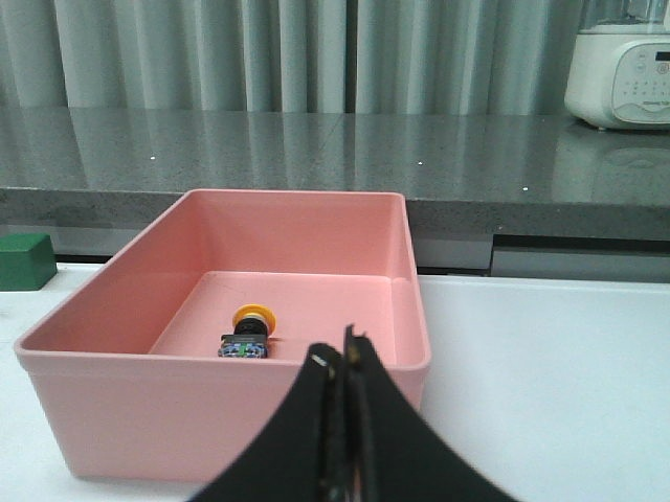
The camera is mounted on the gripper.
Query: The surface at (205, 304): less than 86 cm from camera? Return a boolean.
Result: true
Query: The surface at (470, 335) vs the surface at (327, 29), which is nearer the lens?
Result: the surface at (470, 335)
Query: Find the distance between the surface at (332, 201) and the camera. Round it.
Result: approximately 57 cm
Query: Need the farther of the surface at (54, 248) and the surface at (39, 23) from the camera.
Result: the surface at (39, 23)
Query: In the actual world, the surface at (39, 23) is how far from the surface at (54, 248)? Round it.
Result: approximately 80 cm
Query: Depth to the surface at (504, 29), please. Round it.
Result: approximately 110 cm
